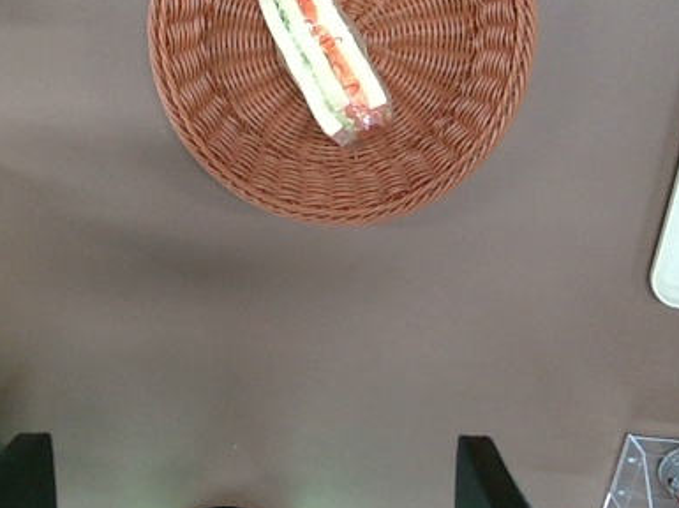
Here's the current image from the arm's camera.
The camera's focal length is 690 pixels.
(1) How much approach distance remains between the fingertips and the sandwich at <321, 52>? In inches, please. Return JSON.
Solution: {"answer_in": 13.5}
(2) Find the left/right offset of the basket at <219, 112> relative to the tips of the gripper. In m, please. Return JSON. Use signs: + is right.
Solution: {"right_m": -0.062}
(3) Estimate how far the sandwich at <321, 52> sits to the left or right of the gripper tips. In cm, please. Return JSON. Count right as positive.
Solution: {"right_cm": 2.1}
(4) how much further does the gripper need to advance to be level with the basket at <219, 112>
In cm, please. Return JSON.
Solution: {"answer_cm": 42.4}
